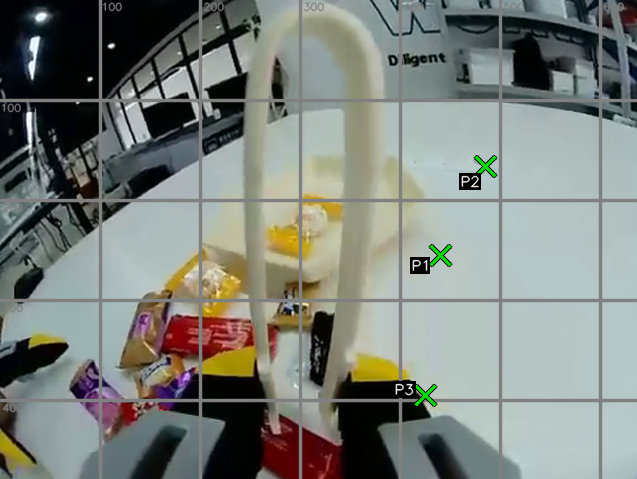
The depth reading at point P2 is 0.300 m.
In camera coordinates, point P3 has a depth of 0.114 m.
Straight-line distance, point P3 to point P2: 0.302 m.
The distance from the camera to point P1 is 0.196 m.
